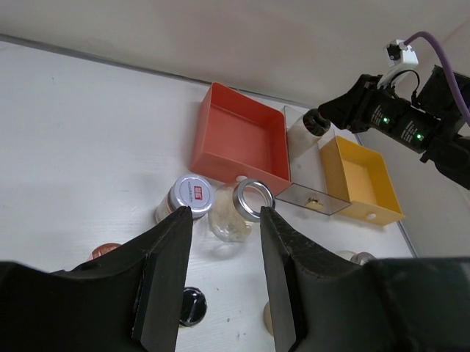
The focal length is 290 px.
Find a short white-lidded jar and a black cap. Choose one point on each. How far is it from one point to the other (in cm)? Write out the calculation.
Short white-lidded jar: pixel (192, 191), depth ≈ 39.4 cm
Black cap: pixel (194, 304), depth ≈ 31.2 cm
Gap across the image ≈ 12.2 cm
Depth gap = 39.4 - 31.2 = 8.2 cm
Total distance = sqrt(gap across the image^2 + depth gap^2) = sqrt(12.2^2 + 8.2^2) = 14.7 cm
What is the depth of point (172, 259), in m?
0.102
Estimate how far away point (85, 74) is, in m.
0.515
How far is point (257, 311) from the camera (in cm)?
45.7
